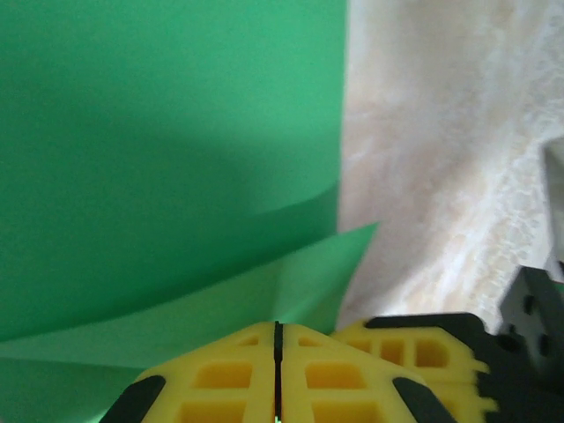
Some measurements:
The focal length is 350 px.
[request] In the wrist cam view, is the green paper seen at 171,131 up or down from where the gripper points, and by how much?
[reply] Up: 0.056 meters
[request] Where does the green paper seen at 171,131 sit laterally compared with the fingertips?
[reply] Left: 0.022 meters
